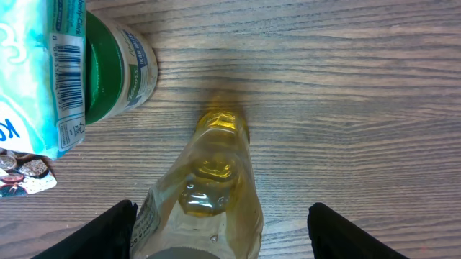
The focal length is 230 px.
With only the camera's flash lighting them and equally reflective surfaces, which should I tell someone will look dimmer, the green-lidded jar located at column 122, row 68 or the bottle located at column 199, row 220?
1) the green-lidded jar
2) the bottle
1
A lid slides in horizontally and hides the green-lidded jar located at column 122, row 68 only after hiding the bottle located at column 199, row 220. From which side of the image does it enter: left or right?
1) right
2) left
1
Would moving the bottle located at column 199, row 220 leftward in the camera view bring it horizontally closer to the green-lidded jar located at column 122, row 68?
1) yes
2) no
1
